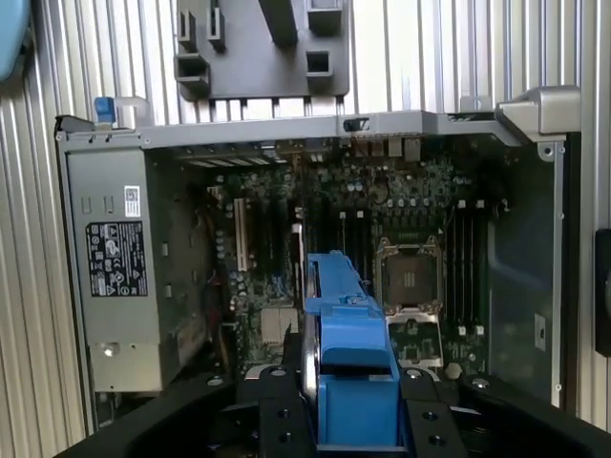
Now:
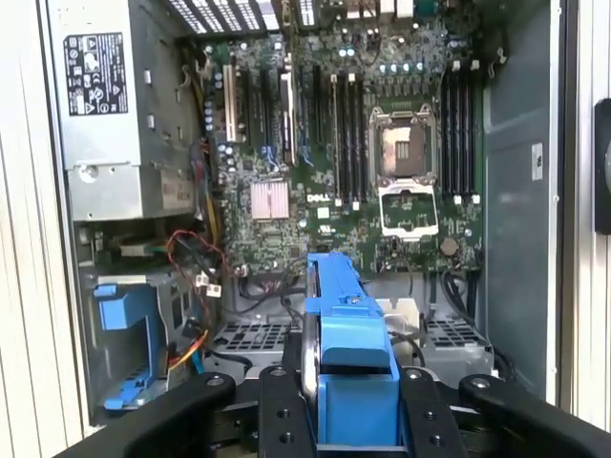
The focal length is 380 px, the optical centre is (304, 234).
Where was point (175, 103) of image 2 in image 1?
[189, 250]
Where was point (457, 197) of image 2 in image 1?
[462, 328]
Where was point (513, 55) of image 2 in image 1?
[517, 205]
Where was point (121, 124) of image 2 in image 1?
[141, 306]
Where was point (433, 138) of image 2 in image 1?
[439, 268]
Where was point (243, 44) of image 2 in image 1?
[254, 174]
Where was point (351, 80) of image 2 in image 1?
[360, 217]
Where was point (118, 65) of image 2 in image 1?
[138, 251]
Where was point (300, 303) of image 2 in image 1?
hidden
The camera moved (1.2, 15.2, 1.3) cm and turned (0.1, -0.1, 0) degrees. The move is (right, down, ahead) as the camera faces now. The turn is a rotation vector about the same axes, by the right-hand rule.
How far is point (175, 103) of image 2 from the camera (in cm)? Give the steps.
Same point in image 1: (189, 250)
Lens distortion: small
Without the rotation = (189, 250) rotated by (-0.1, 0.1, 0) degrees = (190, 251)
Disparity in y = 251 - 103 = 148 px
Pixels from centre = 251 - 234 = 17 px
Depth = (focal length * move down - pixels from centre * move ahead) / disparity = (380 * 15.2 - 17 * 1.3) / 148 = (5776 - 22.1) / 148 = 5753.9 / 148 = 38.9 cm
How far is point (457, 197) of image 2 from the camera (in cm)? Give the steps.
Same point in image 1: (462, 328)
Lens distortion: small
Without the rotation = (462, 328) rotated by (-0.1, 0.1, 0) degrees = (463, 329)
Disparity in y = 329 - 197 = 132 px
Pixels from centre = 329 - 234 = 95 px
Depth = (focal length * move down - pixels from centre * move ahead) / disparity = (380 * 15.2 - 95 * 1.3) / 132 = (5776 - 123.5) / 132 = 5652.5 / 132 = 42.8 cm
